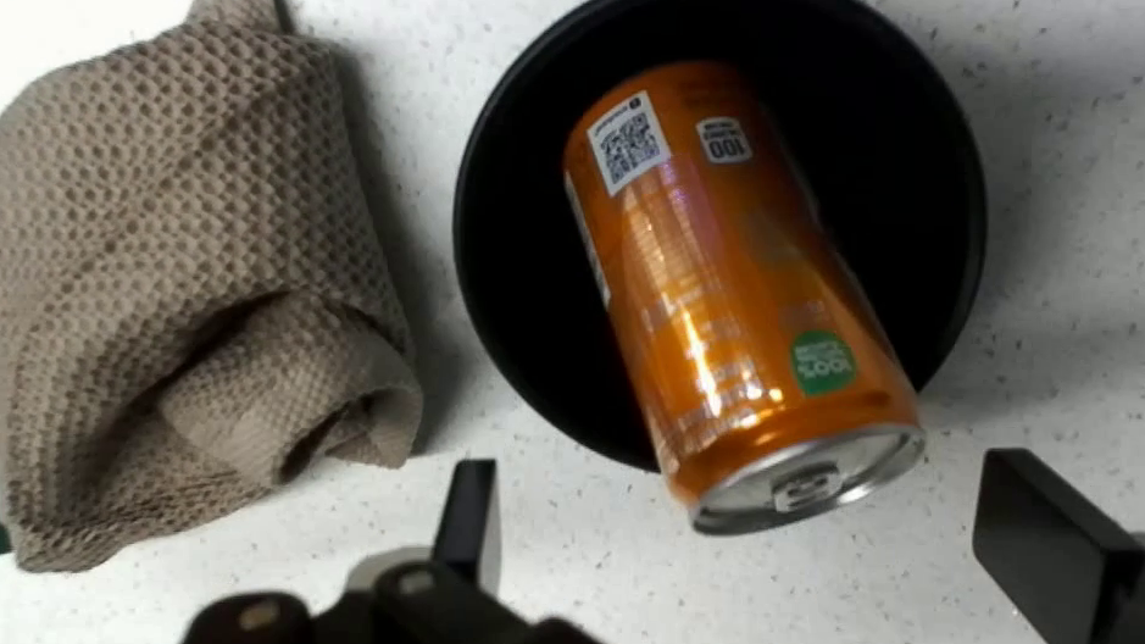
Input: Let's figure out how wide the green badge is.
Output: roughly 1.2 cm
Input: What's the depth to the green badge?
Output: Approximately 17.3 cm.
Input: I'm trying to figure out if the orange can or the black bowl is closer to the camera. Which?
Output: The orange can.
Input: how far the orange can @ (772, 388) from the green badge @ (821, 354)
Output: Looks like 1.2 cm.
